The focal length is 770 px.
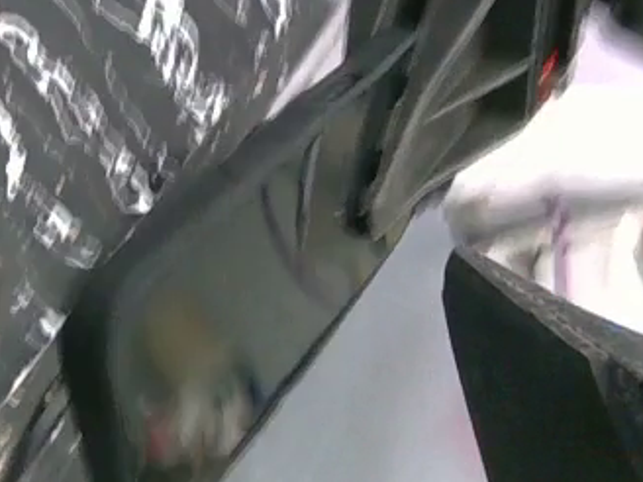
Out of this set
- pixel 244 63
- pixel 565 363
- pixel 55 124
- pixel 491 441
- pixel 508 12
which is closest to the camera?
pixel 565 363

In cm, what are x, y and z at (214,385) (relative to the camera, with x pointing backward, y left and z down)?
(-16.7, 2.3, 3.1)

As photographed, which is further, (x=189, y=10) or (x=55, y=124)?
(x=189, y=10)

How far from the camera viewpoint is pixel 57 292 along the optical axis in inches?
15.81

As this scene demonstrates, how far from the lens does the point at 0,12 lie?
0.398 meters

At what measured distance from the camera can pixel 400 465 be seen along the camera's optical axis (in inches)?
26.82

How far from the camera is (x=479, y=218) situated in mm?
872

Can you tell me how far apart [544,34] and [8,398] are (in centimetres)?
29.1

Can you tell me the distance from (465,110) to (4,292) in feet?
0.813

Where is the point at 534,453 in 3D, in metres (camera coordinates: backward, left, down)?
(-0.114, -0.029, 0.029)

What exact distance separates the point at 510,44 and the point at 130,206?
280 mm

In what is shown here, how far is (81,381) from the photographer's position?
0.136 m

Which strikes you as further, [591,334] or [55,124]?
[55,124]

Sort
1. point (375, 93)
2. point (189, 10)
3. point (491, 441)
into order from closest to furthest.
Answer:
point (491, 441) → point (375, 93) → point (189, 10)

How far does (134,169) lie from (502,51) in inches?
11.09

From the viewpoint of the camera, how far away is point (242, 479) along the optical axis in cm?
50.2

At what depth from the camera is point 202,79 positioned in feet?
1.790

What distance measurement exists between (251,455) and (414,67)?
1.175 ft

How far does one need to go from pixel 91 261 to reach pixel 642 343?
1.195ft

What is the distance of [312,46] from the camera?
27.40 inches

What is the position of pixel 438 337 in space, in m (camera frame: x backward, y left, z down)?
(-0.795, -0.114, 0.095)

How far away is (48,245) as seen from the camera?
40.1cm

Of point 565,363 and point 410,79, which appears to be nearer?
point 565,363
